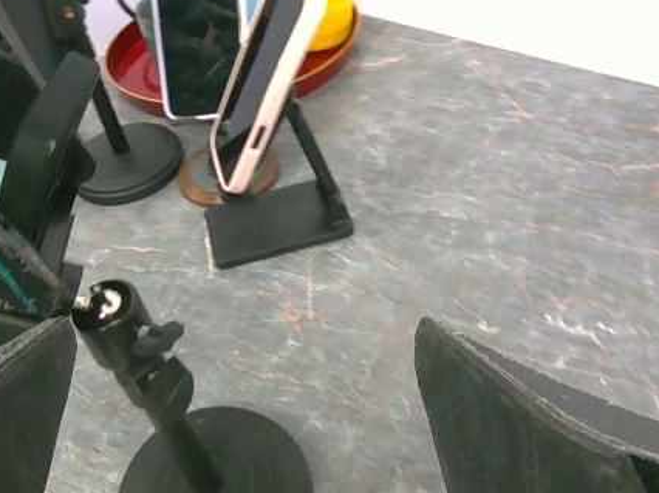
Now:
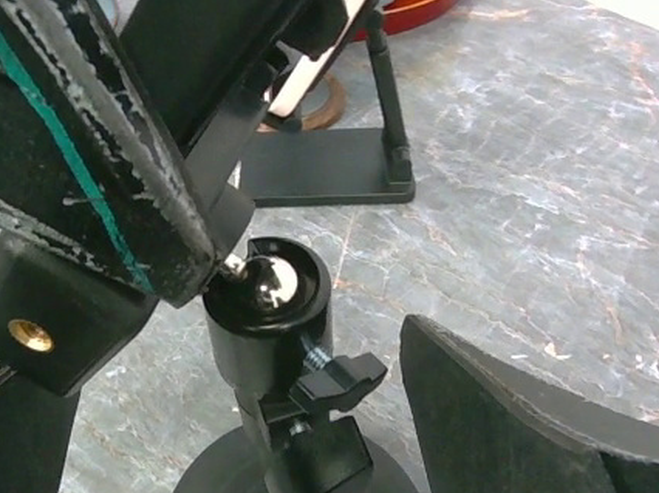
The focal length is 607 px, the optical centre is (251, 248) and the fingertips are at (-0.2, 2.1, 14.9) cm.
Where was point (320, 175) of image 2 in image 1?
[275, 229]
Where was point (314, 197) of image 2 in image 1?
[275, 248]
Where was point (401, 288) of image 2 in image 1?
[361, 306]
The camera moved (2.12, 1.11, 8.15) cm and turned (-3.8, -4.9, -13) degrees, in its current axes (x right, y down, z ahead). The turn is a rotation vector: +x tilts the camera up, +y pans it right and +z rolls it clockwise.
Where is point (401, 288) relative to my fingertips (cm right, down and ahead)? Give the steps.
Same point in image 1: (361, 306)
Lens distortion: small
Without the rotation = (361, 306) rotated by (3.8, 4.9, 13) degrees = (403, 296)
Disparity in y = 296 − 288 = 8 px, too small to triangulate
Depth by eye ≈ 34.2 cm
Right of the camera = (x − centre x) × depth ÷ focal length = (401 − 251) × 34.2 ÷ 607 = 8.5 cm
Down from the camera = (y − centre y) × depth ÷ focal length = (288 − 248) × 34.2 ÷ 607 = 2.3 cm
From the fingertips = (right, down, depth) − fingertips = (8.5, 2.3, 34.2) − (-0.2, 2.1, 14.9) = (8.7, 0.2, 19.3) cm
Between the fingers? no
